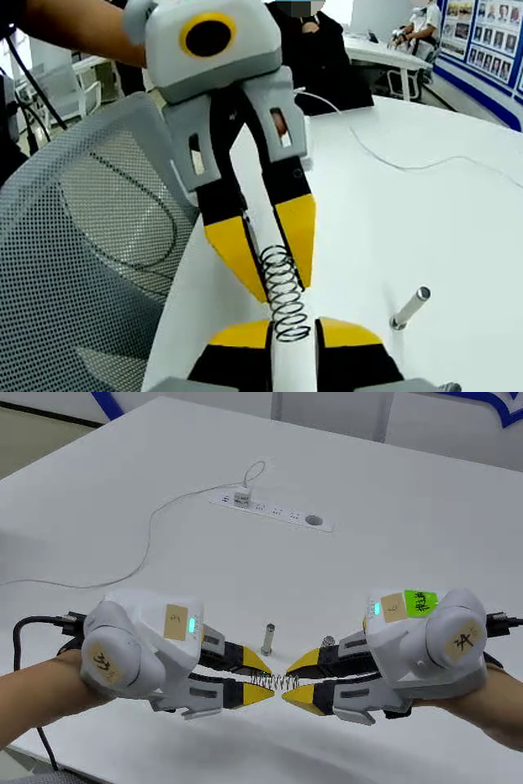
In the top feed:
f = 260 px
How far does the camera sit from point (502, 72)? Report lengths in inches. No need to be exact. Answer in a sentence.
The range from the camera to point (502, 72) is 66 in.

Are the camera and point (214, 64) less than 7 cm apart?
no

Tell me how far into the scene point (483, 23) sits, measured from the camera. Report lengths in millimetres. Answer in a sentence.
The range from the camera to point (483, 23) is 1749 mm.

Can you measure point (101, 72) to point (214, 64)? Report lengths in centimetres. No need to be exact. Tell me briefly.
Straight-line distance, point (101, 72) to point (214, 64): 410 cm.

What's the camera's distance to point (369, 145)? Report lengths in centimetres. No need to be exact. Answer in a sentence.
From where the picture was taken, point (369, 145) is about 45 cm away.

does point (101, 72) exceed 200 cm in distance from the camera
yes

